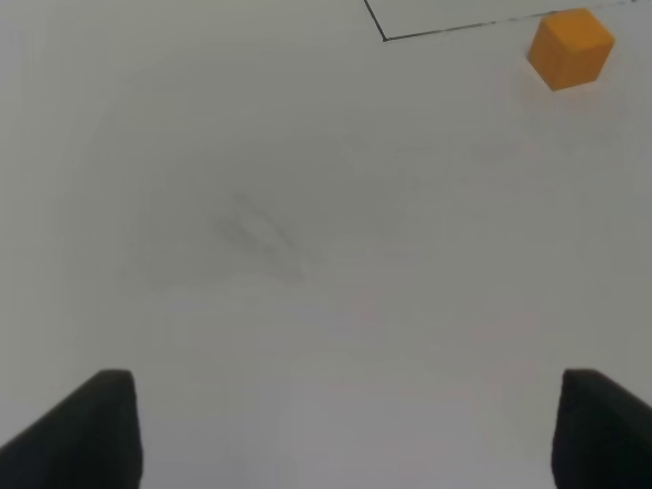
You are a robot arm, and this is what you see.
how far till the fingertips are even with the orange cube near column 573, row 44
Measure in centimeters. Reply in plain English.

Around 38.1cm to go.

From the wrist cam's point of view, where is the orange cube near column 573, row 44 relative to the gripper's aim, horizontally and vertically in centimeters? Reply in plain English.

Go 16.5cm right and 0.9cm up.

